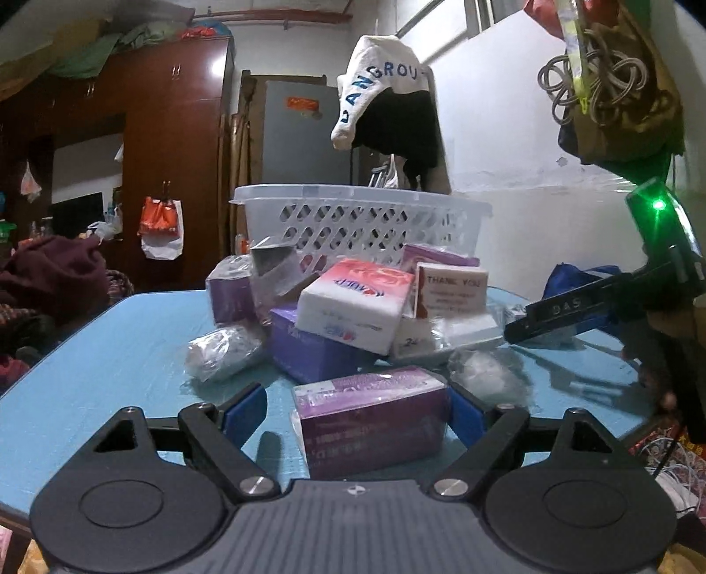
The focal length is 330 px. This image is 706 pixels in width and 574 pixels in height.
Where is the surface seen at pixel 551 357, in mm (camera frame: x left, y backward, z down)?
(-172, -245, 38)

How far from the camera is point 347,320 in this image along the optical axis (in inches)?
6.53

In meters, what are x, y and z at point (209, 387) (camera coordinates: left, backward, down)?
(0.089, -0.188, 0.046)

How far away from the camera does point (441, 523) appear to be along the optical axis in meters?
0.049

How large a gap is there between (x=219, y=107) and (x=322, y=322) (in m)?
2.517

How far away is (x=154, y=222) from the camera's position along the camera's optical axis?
197.4 centimetres

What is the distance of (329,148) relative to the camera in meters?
2.565

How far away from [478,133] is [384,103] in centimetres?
41.5

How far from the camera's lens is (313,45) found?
92.98 inches

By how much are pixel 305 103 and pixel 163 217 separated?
149.7 cm

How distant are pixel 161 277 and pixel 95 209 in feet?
3.159

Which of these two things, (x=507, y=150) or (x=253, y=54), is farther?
(x=253, y=54)

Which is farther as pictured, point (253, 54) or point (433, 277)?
point (253, 54)

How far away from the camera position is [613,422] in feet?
0.491

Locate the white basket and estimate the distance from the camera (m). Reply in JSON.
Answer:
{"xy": [362, 220], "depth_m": 0.307}

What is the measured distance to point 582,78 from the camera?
341mm

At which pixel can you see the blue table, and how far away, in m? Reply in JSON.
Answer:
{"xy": [110, 353], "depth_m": 0.219}

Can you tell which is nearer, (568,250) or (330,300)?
(330,300)

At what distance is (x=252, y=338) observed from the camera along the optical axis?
202mm
